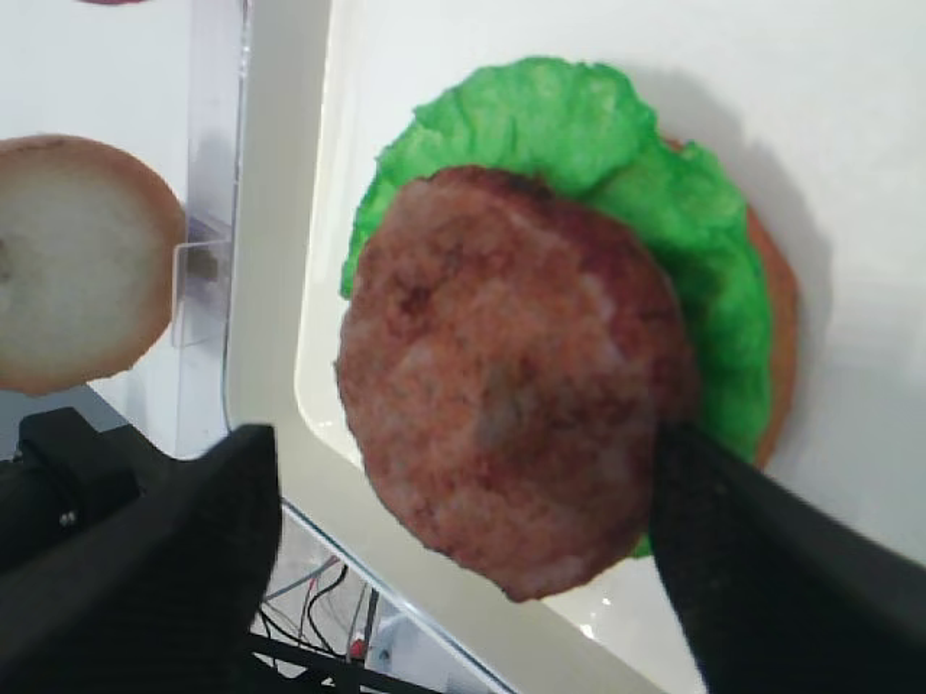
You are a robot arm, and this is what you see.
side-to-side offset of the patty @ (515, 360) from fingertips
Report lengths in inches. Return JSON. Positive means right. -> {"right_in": 0.4}
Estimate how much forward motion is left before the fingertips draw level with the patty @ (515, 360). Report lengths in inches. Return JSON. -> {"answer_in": 0.9}
